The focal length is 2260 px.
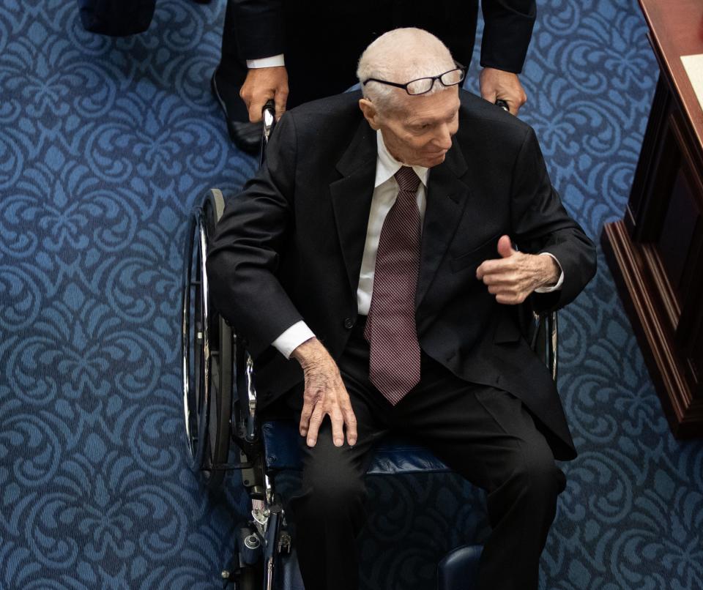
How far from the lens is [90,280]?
6969 millimetres

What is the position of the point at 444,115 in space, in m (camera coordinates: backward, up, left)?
(-4.73, 0.38, -0.20)

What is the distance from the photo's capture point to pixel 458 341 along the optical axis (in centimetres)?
523

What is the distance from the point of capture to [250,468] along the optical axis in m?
5.55

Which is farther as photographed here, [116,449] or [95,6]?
[95,6]

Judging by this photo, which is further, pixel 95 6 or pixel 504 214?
pixel 95 6

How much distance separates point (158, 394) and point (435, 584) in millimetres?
1071

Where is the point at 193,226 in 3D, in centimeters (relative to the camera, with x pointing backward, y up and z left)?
(-631, 19, 44)

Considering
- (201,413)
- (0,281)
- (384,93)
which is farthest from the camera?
(0,281)

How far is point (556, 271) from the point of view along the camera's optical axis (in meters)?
4.99

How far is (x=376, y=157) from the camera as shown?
16.8 ft

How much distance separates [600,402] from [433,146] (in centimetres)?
208

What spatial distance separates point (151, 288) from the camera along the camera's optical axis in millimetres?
6973

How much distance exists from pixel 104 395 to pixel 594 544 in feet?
4.83

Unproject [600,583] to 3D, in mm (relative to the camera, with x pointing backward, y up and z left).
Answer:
(-6035, -768, -665)

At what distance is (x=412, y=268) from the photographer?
5.18 meters

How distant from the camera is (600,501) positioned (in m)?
6.33

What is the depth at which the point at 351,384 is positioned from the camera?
5.29 m

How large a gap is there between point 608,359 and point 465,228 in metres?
1.92

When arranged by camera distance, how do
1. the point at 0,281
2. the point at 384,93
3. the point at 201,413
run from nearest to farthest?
the point at 384,93 → the point at 201,413 → the point at 0,281

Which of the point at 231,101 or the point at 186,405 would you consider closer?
the point at 186,405

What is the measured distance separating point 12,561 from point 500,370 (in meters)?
1.47

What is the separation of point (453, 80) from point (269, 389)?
94 centimetres
